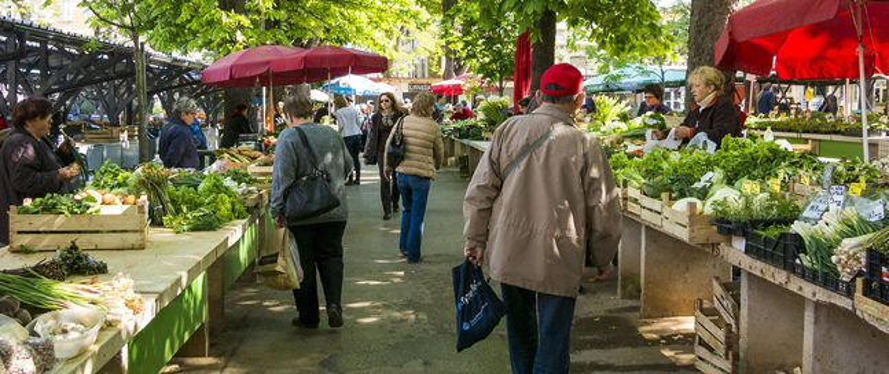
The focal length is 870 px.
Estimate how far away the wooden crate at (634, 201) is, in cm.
659.4
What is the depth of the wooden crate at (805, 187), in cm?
581.6
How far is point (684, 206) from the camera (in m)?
5.488
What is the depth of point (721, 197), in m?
5.348
